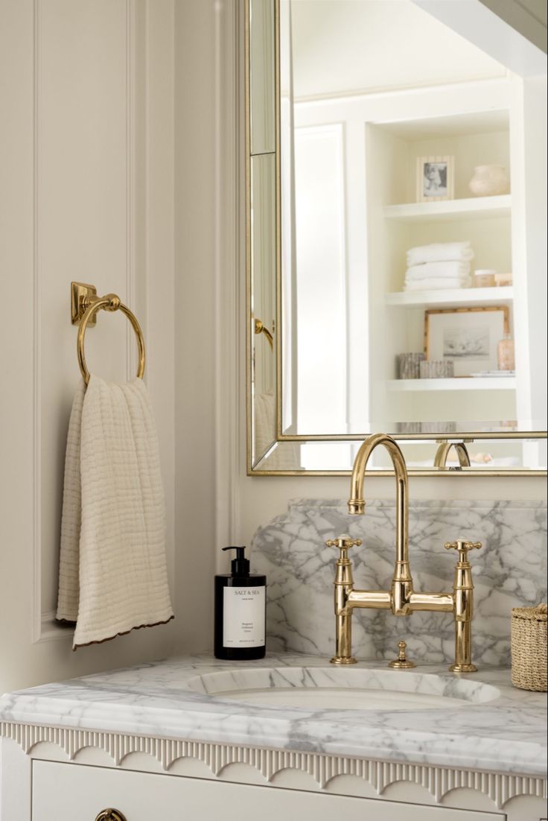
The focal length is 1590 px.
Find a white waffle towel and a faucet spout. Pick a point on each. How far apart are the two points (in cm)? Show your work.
White waffle towel: pixel (113, 516), depth ≈ 244.3 cm
Faucet spout: pixel (400, 514), depth ≈ 245.8 cm
Gap across the image ≈ 44.3 cm
Depth gap = 245.8 − 244.3 = 1.5 cm
Total distance = √(gap across the image² + depth gap²) = √(44.3² + 1.5²) = 44.3 cm
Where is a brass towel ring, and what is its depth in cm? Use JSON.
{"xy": [88, 316], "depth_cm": 248.7}
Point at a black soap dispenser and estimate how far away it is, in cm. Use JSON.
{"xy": [240, 612], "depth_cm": 252.8}
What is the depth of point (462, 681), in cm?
235.6
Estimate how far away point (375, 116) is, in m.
2.60
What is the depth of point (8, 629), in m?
2.34
